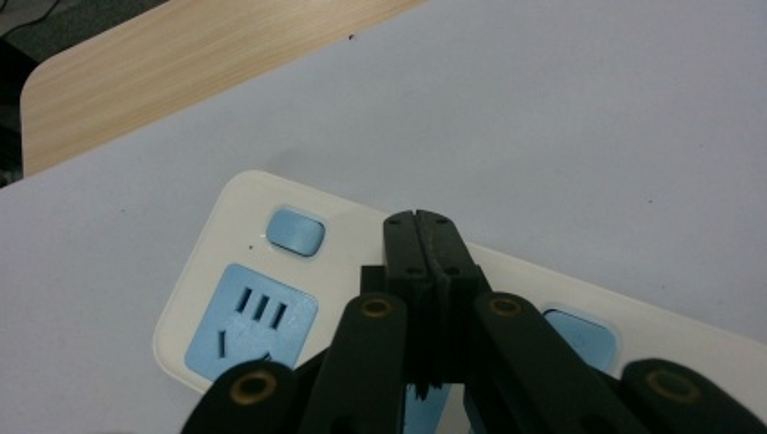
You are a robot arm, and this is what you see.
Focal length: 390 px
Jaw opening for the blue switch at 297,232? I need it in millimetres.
12 mm
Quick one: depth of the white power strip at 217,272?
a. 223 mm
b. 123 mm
b. 123 mm
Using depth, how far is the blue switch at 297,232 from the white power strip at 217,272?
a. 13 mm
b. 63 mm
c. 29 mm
c. 29 mm
